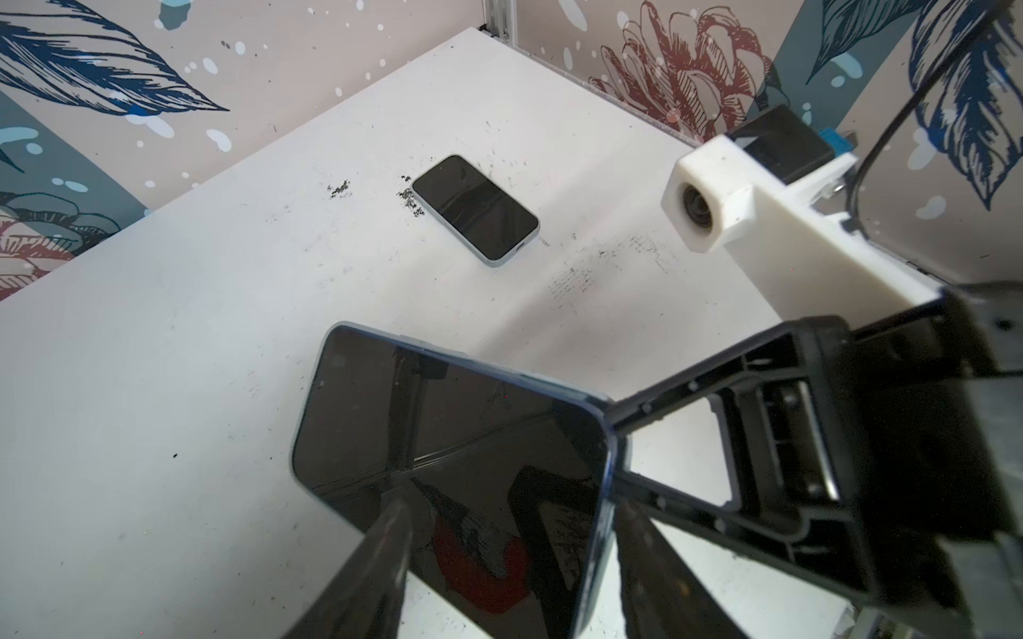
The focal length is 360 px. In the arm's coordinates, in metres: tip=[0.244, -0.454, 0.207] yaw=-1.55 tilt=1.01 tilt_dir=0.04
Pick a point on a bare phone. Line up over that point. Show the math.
Bare phone: at (475, 208)
Going straight down, the gripper lands at: (512, 521)
Error right in the image ≈ -0.043 m
Error up in the image ≈ 0.287 m
Image right, in the arm's axes = (cos(yaw), sin(yaw)) = (cos(-1.55), sin(-1.55)) = (0.021, -1.000)
Image up, in the arm's axes = (-sin(yaw), cos(yaw)) = (1.000, 0.021)
Move = error right × image right + error up × image up = -0.043 × (0.021, -1.000) + 0.287 × (1.000, 0.021) = (0.286, 0.049) m
New position = tip + move = (0.244, -0.454) + (0.286, 0.049) = (0.530, -0.405) m
Length of the move = √(0.286² + 0.049²) = 0.290 m
Lined up to begin with (within 0.02 m)? 0.290 ≥ 0.02, so no
